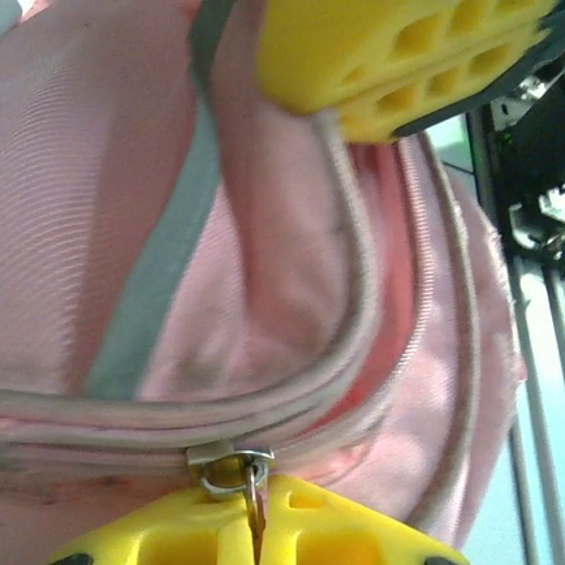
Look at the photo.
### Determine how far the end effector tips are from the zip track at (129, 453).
24 millimetres.

